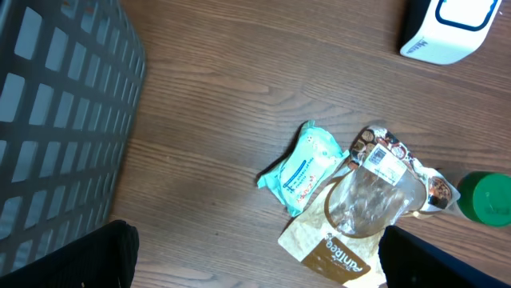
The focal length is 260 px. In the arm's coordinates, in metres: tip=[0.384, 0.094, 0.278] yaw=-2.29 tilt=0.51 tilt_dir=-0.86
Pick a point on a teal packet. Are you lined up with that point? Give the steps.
Teal packet: pixel (297, 175)
Going straight down, the gripper lands at: (240, 177)
Error right in the image ≈ 0.078 m
Error up in the image ≈ 0.005 m
Image right, in the arm's axes = (cos(yaw), sin(yaw)) = (cos(-2.29), sin(-2.29)) = (-0.659, -0.752)
Image up, in the arm's axes = (-sin(yaw), cos(yaw)) = (0.752, -0.659)
Move = error right × image right + error up × image up = 0.078 × (-0.659, -0.752) + 0.005 × (0.752, -0.659) = (-0.048, -0.062) m
New position = tip + move = (0.384, 0.094) + (-0.048, -0.062) = (0.336, 0.032) m
Length of the move = √((-0.048)² + (-0.062)²) = 0.078 m
Lined up (within 0.02 m)? 0.078 ≥ 0.02, so no
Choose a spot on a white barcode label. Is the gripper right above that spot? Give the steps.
White barcode label: pixel (382, 163)
Going straight down, the gripper lands at: (240, 177)
Error right in the image ≈ 0.195 m
Error up in the image ≈ 0.023 m
Image right, in the arm's axes = (cos(yaw), sin(yaw)) = (cos(-2.29), sin(-2.29)) = (-0.659, -0.752)
Image up, in the arm's axes = (-sin(yaw), cos(yaw)) = (0.752, -0.659)
Move = error right × image right + error up × image up = 0.195 × (-0.659, -0.752) + 0.023 × (0.752, -0.659) = (-0.111, -0.162) m
New position = tip + move = (0.384, 0.094) + (-0.111, -0.162) = (0.273, -0.068) m
Length of the move = √((-0.111)² + (-0.162)²) = 0.196 m
Lined up (within 0.02 m)? 0.196 ≥ 0.02, so no
